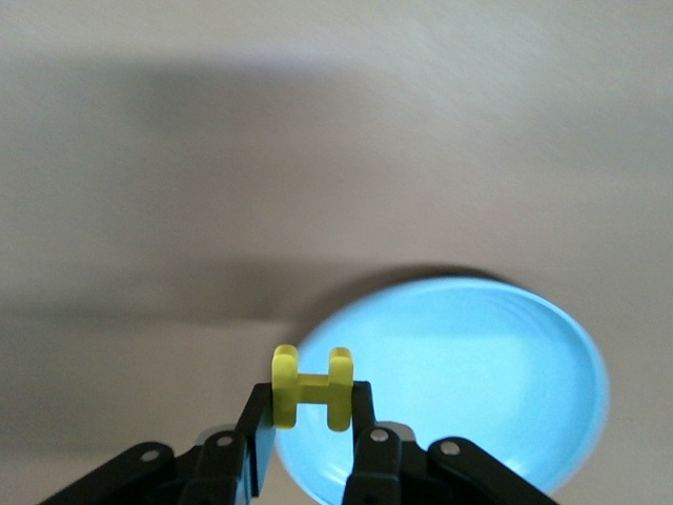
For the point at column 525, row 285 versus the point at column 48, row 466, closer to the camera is the point at column 525, row 285.
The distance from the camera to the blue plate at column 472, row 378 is 0.255 m.
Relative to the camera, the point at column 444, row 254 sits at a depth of 0.226 m.
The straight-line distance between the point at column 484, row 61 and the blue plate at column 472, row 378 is 0.181 m.
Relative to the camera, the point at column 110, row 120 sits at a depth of 0.194 m.
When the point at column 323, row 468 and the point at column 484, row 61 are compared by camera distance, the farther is the point at column 323, row 468.
